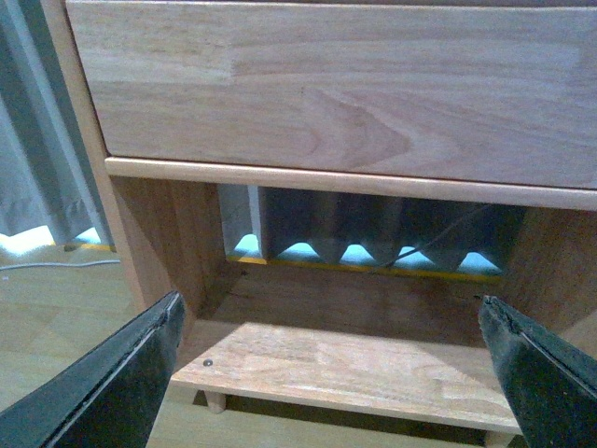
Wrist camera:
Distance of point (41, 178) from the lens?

Roughly 88.8 cm

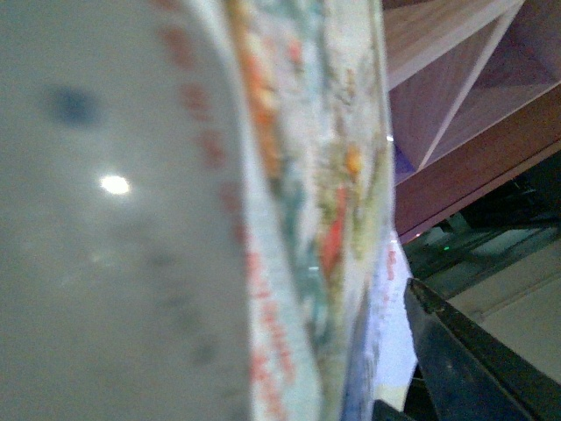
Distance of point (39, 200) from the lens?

Roughly 6.4 cm

